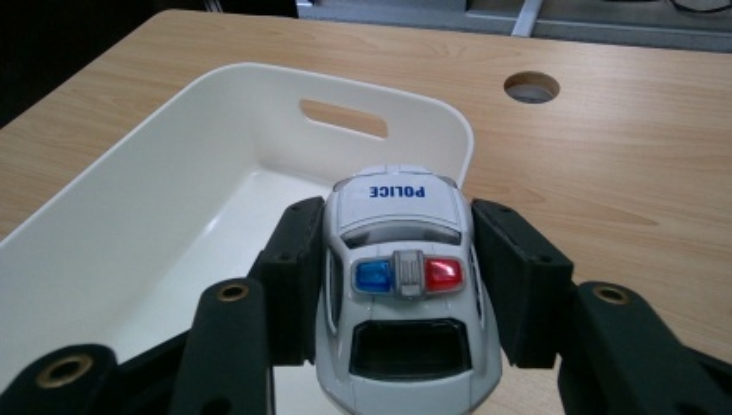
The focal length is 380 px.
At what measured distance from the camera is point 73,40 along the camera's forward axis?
96.2 cm

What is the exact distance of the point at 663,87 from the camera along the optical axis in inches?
12.95

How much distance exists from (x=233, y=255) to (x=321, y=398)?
0.123 metres

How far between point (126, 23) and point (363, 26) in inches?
34.65

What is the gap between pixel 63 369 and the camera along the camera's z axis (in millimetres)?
53

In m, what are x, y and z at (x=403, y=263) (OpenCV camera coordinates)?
(0.008, 0.012, 0.077)

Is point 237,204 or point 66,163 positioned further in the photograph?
point 66,163

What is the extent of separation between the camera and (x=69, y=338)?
230 millimetres

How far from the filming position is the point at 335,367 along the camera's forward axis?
0.255ft

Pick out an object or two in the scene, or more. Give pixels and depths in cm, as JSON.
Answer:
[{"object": "toy police car", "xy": [401, 293], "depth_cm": 7.6}]

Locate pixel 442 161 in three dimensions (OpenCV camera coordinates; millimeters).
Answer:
(49, -28, 236)

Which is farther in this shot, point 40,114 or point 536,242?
point 40,114

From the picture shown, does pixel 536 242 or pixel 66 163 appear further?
pixel 66 163

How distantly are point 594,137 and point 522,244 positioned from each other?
284mm

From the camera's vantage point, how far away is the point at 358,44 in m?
0.438

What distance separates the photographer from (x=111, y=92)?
1.464 ft

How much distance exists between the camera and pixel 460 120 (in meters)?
0.201

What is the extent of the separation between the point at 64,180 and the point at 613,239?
1.555 feet
